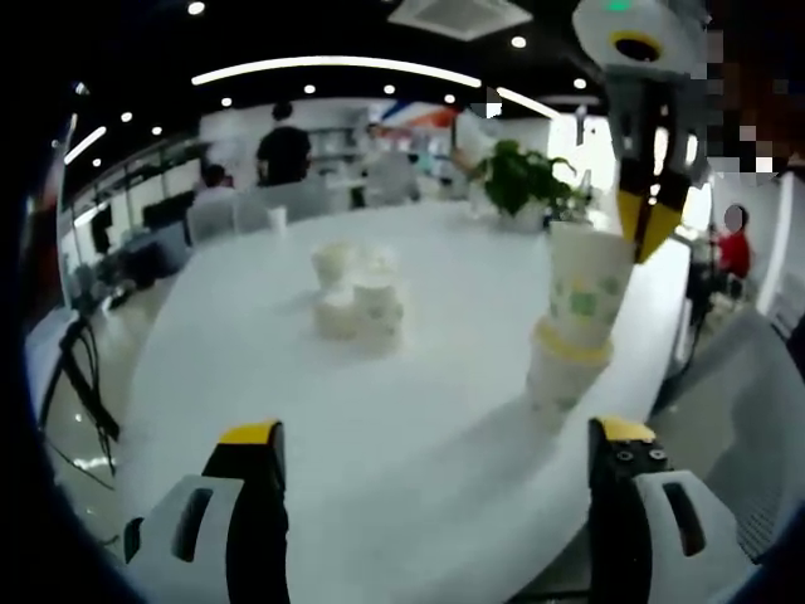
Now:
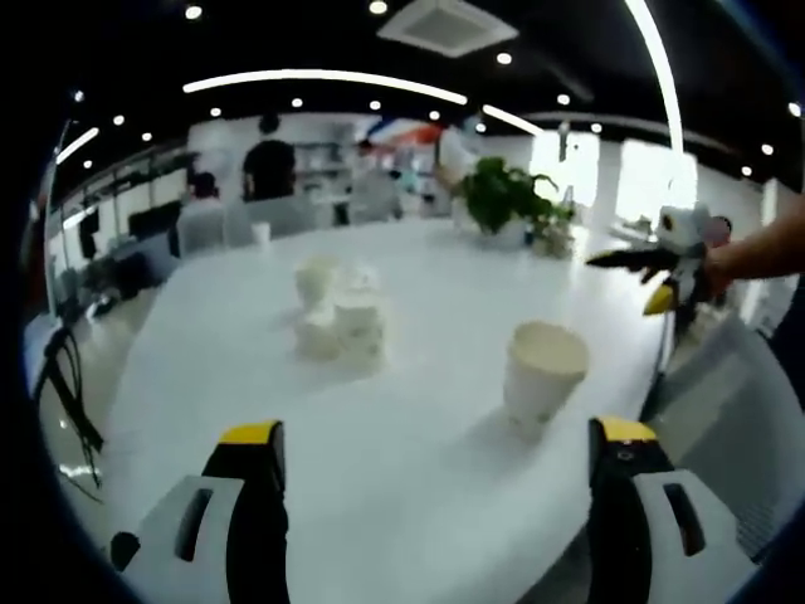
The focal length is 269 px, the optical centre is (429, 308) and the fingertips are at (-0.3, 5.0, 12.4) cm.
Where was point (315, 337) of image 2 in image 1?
[332, 319]
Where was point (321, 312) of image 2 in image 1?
[339, 293]
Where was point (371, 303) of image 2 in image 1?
[389, 284]
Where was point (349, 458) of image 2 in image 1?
[363, 443]
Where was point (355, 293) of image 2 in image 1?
[373, 275]
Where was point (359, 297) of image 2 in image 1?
[377, 278]
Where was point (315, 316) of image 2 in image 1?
[332, 297]
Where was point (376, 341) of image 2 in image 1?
[393, 324]
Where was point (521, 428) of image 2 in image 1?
[542, 417]
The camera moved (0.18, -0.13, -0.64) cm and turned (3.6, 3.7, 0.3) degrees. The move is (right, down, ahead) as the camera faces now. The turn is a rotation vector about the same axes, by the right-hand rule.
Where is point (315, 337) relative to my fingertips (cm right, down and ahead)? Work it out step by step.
Same point in image 1: (332, 319)
Lens distortion: small
Corrected for the turn = (332, 319) rotated by (-3.6, -3.7, -0.3) degrees = (311, 337)
Disparity in x = 311 - 315 = -4 px, too small to triangulate
Depth by eye ≈ 30.1 cm
Right of the camera ≈ -13.8 cm
Down from the camera ≈ 3.5 cm
From the fingertips = (right, down, depth) - fingertips = (-13.8, 3.5, 30.1) - (-0.3, 5.0, 12.4) = (-13.5, -1.5, 17.7) cm
Is that point where the fingertips would close? no
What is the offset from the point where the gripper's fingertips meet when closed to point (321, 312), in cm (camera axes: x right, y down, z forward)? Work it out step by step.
Same point in image 1: (339, 293)
Lens distortion: small
Corrected for the turn = (339, 293) rotated by (-3.6, -3.7, -0.3) degrees = (319, 310)
Disparity in x = 319 - 321 = -2 px, too small to triangulate
Depth by eye ≈ 31.2 cm
Right of the camera ≈ -13.4 cm
Down from the camera ≈ 0.5 cm
From the fingertips = (right, down, depth) - fingertips = (-13.4, 0.5, 31.2) - (-0.3, 5.0, 12.4) = (-13.1, -4.5, 18.8) cm
Is that point where the fingertips would close? no
